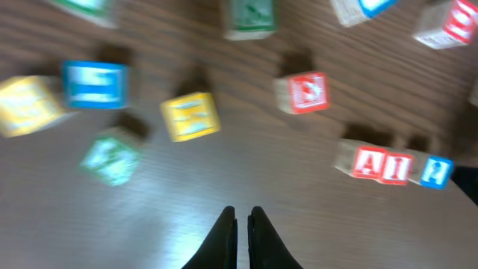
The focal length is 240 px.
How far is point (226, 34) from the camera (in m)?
0.199
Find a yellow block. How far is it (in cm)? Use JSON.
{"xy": [30, 108], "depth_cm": 15.6}
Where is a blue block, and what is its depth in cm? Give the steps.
Location: (95, 81)
Edge pixels: (94, 107), (95, 62)
Size in pixels = sqrt((95 - 94)^2 + (107 - 62)^2) = 45 px
Actual size ≈ 3.0 cm
Distance from the camera = focal length * actual size / size in pixels = 240 * 3.0 / 45 = 16.0 cm
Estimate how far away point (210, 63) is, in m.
0.201
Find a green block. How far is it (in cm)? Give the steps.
Location: (112, 159)
Edge pixels: (100, 179), (126, 137)
Size in pixels = sqrt((126 - 100)^2 + (179 - 137)^2) = 49 px
Actual size ≈ 3.5 cm
Distance from the camera = focal length * actual size / size in pixels = 240 * 3.5 / 49 = 17.1 cm
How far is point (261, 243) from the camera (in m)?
0.066
